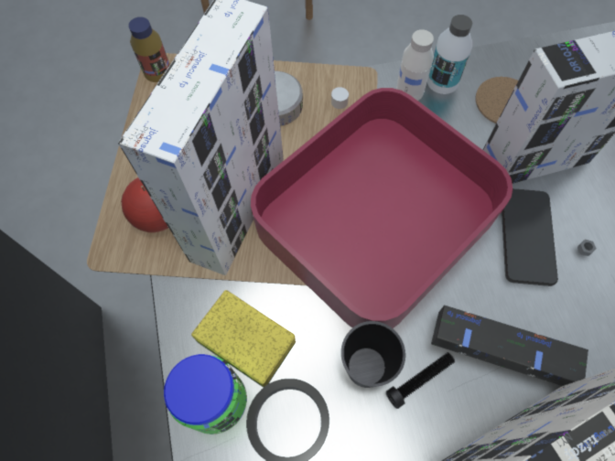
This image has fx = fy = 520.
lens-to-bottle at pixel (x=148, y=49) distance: 31 in
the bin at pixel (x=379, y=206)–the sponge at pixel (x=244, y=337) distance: 10 in
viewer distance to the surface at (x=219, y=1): 21 in
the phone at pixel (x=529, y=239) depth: 28 in
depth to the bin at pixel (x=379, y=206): 29 in
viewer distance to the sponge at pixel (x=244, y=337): 25 in
